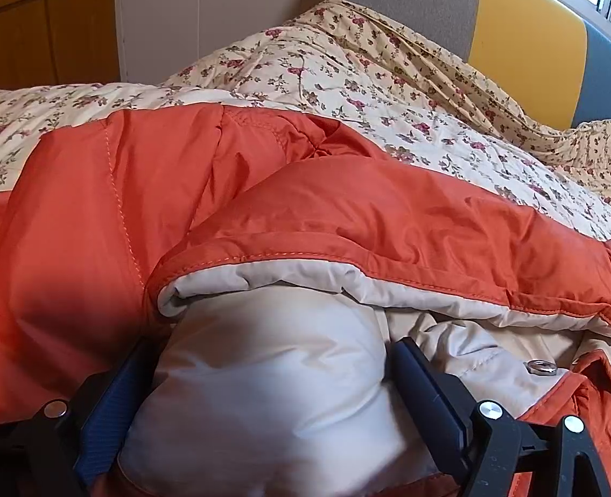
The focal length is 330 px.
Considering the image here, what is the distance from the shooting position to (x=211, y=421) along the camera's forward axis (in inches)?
2.75

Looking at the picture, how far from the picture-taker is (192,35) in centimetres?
108.5

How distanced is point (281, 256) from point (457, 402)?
0.207 feet

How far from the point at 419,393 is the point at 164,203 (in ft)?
0.358

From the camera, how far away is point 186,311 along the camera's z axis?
0.309 ft

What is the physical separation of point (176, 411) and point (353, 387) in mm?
47

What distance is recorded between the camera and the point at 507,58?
0.637m

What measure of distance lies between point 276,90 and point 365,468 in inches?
15.65

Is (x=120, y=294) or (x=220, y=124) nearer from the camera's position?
(x=120, y=294)

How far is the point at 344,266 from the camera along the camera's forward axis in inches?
3.76

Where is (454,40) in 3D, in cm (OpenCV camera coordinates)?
(38.5, -51.5, 65.1)

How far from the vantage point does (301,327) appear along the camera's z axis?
0.277 feet

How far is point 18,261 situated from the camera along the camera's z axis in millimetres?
84

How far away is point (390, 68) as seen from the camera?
704 millimetres

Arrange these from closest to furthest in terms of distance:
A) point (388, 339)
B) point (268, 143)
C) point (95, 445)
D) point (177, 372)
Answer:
point (95, 445) < point (177, 372) < point (388, 339) < point (268, 143)

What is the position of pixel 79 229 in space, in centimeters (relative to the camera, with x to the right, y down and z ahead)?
(-7.8, -0.7, 9.6)

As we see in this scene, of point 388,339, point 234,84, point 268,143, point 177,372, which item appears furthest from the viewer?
point 234,84

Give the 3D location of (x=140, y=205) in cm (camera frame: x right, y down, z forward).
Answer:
(-6.2, -1.7, 11.5)

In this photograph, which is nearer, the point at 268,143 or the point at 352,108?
the point at 268,143

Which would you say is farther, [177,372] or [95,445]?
[177,372]

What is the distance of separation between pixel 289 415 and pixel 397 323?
53 millimetres

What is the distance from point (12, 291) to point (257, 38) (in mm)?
594

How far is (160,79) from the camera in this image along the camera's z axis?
1254 mm
